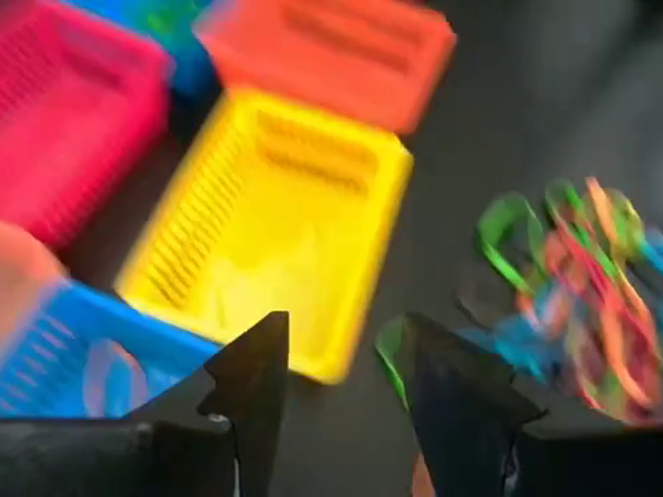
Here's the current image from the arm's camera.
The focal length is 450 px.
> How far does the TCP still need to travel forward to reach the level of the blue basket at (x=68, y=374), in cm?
11.1
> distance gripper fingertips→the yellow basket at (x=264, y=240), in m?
0.195
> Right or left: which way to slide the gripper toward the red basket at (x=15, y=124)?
left
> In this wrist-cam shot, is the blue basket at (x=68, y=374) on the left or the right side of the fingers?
left
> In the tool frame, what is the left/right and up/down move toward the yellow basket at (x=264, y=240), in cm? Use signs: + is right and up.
-3.9, -3.9
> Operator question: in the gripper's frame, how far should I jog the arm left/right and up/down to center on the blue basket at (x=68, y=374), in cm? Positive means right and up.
-14.2, -9.2
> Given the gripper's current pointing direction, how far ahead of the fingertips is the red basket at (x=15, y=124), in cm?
23.6
